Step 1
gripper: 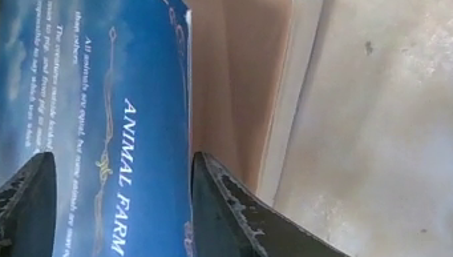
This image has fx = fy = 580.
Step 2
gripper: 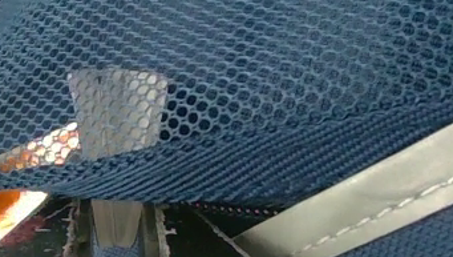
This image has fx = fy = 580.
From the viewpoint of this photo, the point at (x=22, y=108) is 10.9cm away.
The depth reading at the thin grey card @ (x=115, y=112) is 10.4cm.
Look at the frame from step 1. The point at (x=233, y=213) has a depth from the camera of 10.5cm.
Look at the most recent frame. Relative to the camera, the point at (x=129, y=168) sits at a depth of 10.0cm.
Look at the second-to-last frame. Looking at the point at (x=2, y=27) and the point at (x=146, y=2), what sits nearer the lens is the point at (x=146, y=2).
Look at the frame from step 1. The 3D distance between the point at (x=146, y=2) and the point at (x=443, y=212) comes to 9.7cm.
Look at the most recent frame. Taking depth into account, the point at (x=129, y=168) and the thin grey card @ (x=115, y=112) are 1.1cm apart.
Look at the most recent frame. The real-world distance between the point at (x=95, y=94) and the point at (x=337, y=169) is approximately 4.5cm.
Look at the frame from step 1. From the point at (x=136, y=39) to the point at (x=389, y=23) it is 7.2cm.
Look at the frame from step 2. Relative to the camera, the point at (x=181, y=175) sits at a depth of 10.0cm.
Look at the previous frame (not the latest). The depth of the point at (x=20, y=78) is 21.0cm.
